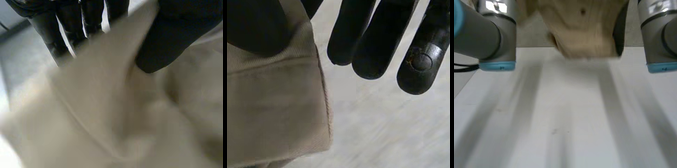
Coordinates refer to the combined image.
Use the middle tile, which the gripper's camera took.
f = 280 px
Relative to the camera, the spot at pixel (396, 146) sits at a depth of 64.2 cm.
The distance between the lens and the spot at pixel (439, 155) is 66.1 cm.
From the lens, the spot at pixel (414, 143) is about 65.7 cm away.
